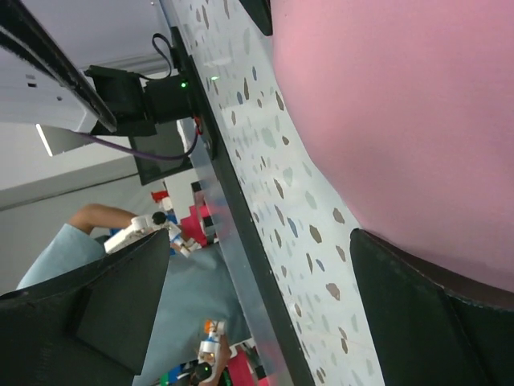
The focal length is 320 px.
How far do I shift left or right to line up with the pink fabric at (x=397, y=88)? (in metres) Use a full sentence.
The left-right offset of the pink fabric at (x=397, y=88) with respect to the end effector is 0.034 m to the right.
